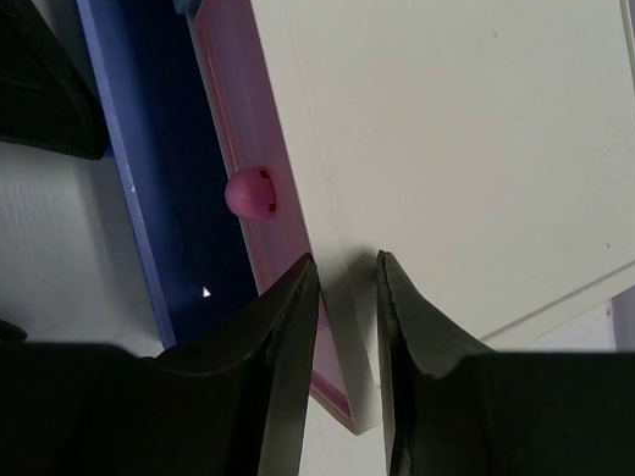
[request] Estimate the distance from the fingertips to the pink drawer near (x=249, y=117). No need to be exact. Tell me briefly.
[reply] About 56 mm straight-line.
